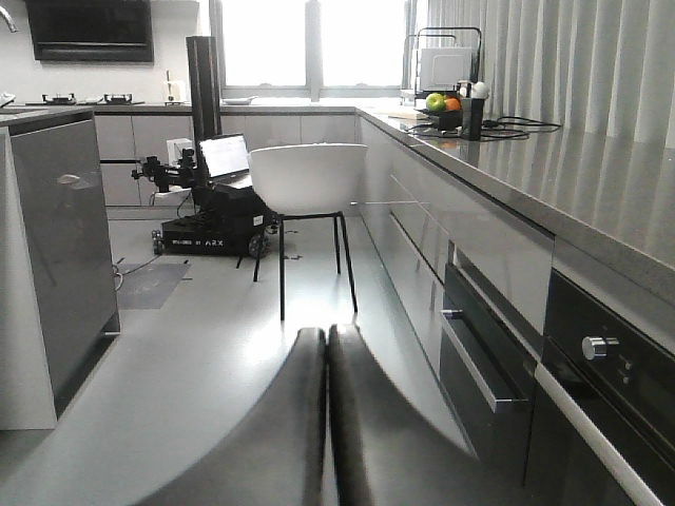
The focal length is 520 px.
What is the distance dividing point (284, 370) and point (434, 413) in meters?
1.710

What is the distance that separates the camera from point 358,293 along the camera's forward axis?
2.587 meters

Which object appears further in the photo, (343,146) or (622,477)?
(343,146)

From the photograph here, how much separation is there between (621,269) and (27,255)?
1455 mm

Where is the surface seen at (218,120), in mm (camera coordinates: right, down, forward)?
(-634, -665, 3194)

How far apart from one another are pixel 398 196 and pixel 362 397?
2189 millimetres

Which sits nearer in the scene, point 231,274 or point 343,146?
point 343,146

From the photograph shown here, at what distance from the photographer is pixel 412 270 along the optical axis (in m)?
2.032

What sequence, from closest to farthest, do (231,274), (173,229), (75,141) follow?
(75,141)
(231,274)
(173,229)

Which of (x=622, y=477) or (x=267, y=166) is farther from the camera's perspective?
(x=267, y=166)

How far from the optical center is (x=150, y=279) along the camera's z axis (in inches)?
110.11

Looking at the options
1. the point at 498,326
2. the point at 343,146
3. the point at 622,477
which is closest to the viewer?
the point at 622,477

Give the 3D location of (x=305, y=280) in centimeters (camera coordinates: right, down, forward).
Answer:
(-9.2, 27.3, 275.3)

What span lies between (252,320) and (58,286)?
33.36 inches

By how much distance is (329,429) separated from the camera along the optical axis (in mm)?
113

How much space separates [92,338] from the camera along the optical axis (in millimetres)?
1931

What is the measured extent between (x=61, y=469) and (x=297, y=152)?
55.86 inches

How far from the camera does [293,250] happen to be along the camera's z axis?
10.589 feet

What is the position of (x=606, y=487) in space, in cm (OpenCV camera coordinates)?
(37.7, 34.3, 69.4)

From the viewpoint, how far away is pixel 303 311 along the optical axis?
2387 millimetres

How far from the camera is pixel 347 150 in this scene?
89.14 inches

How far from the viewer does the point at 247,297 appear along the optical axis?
2539 millimetres

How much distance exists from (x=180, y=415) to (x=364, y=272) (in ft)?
4.711
